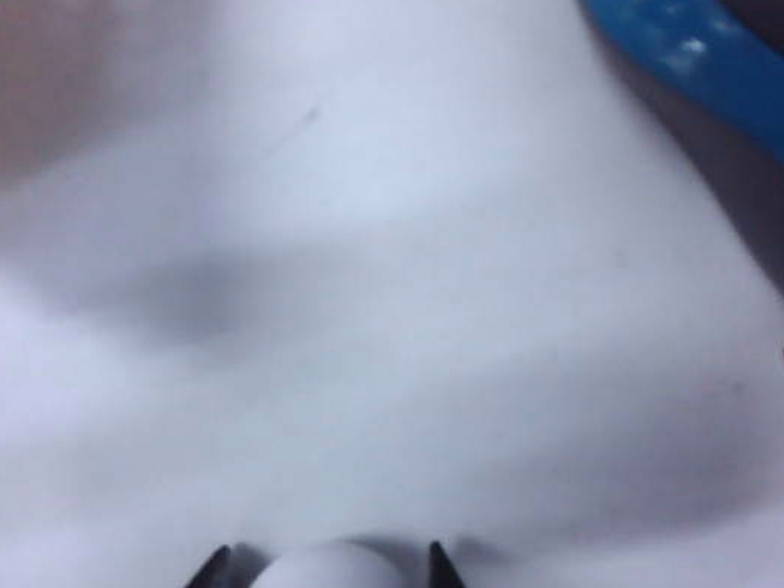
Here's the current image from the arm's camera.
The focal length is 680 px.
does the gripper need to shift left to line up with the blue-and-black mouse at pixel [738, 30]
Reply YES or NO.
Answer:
NO
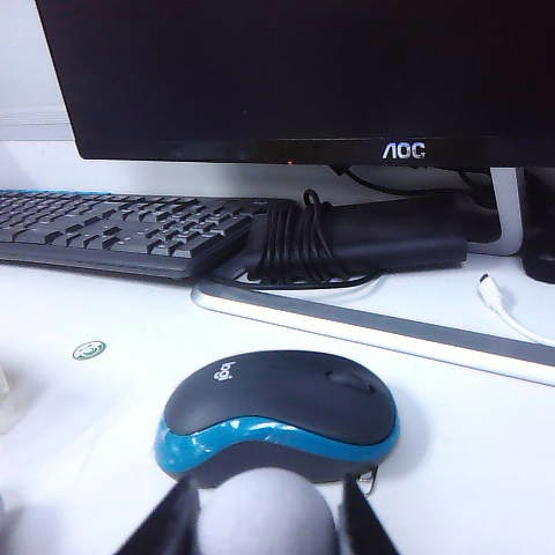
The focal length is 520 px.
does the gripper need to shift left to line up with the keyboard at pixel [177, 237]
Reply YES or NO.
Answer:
YES
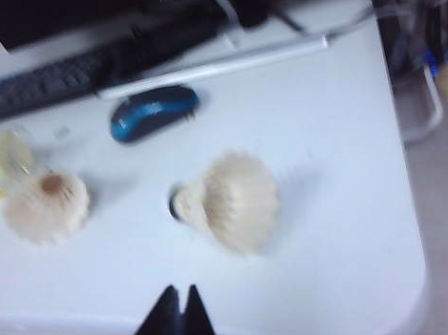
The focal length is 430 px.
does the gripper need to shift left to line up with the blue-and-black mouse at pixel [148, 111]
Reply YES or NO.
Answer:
YES
